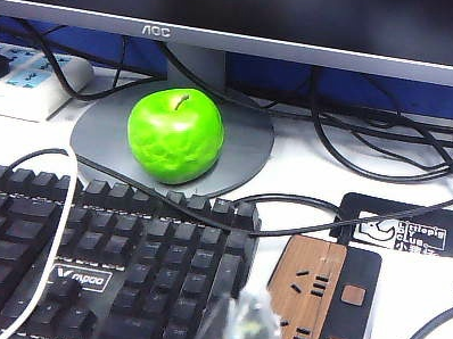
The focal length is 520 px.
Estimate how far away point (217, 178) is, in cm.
46.5
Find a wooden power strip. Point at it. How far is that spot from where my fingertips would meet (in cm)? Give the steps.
Where the fingertips would meet: at (235, 298), depth ≈ 9.6 cm
Wooden power strip: at (318, 297), depth ≈ 33.9 cm
Ahead = object depth − fingertip depth = 33.9 − 9.6 = 24.3 cm
Right of the fingertips ≈ 3.1 cm
Down from the fingertips ≈ 9.4 cm
Total distance = √(ahead² + right² + down²) = √(24.3² + 3.1² + 9.4²) = 26.2 cm
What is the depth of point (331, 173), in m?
0.502
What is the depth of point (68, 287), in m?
0.329
